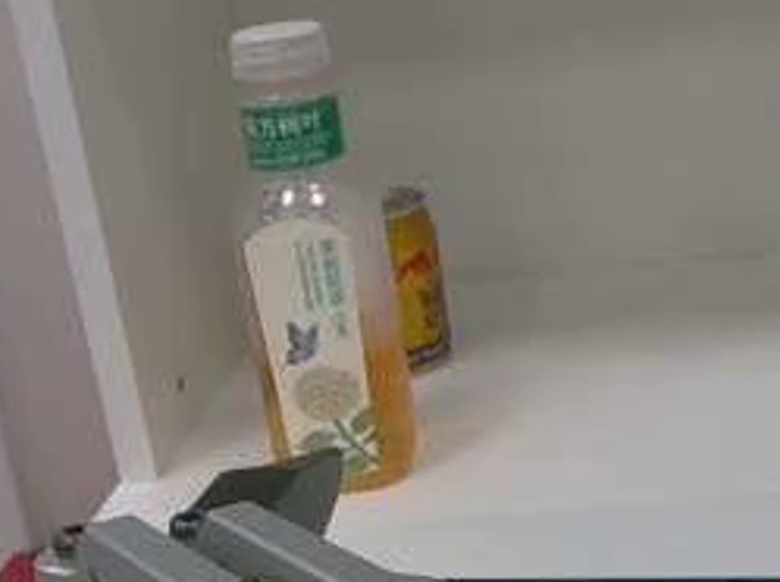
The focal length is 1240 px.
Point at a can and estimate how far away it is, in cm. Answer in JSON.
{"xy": [415, 217], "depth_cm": 63.8}
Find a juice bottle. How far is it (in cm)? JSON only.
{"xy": [308, 233], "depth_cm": 50.5}
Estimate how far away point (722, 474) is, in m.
0.53
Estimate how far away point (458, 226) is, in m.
0.78
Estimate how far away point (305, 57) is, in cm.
50.4
